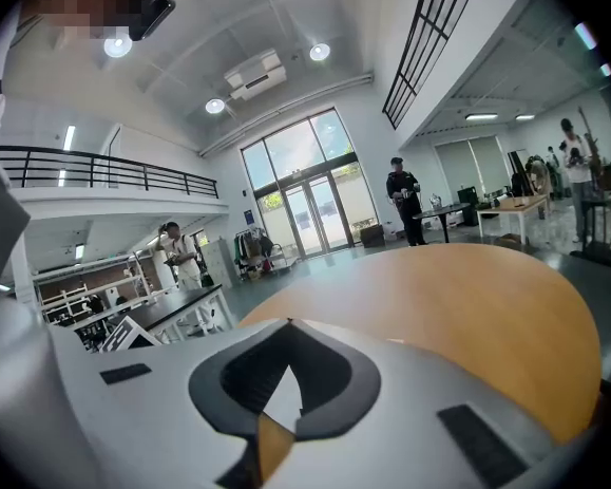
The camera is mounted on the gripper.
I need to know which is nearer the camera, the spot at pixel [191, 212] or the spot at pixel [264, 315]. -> The spot at pixel [264, 315].
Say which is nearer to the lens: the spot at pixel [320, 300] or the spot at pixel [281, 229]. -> The spot at pixel [320, 300].
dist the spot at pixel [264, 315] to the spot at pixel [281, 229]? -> Roughly 4.40 meters.
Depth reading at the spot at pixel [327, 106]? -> Roughly 3.78 meters.
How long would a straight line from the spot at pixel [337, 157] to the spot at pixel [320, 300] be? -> Roughly 4.57 meters.
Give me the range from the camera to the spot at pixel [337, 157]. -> Roughly 4.16 meters.
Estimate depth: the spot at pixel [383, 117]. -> Roughly 3.48 meters.
